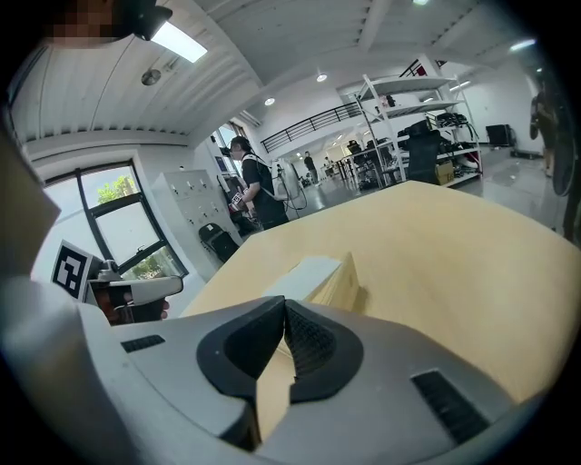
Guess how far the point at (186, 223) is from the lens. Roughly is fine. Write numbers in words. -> one hundred fifty-one centimetres
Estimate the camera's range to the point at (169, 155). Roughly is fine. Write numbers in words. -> one hundred seventy-eight centimetres
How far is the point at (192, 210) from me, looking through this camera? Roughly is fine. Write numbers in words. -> one hundred sixty-four centimetres
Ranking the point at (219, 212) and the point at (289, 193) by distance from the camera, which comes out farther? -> the point at (219, 212)
